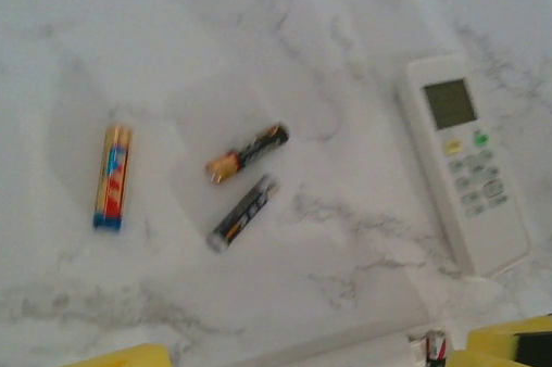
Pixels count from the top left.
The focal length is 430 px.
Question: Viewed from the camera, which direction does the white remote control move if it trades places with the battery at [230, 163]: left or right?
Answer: left

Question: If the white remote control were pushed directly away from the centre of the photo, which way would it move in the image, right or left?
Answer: right

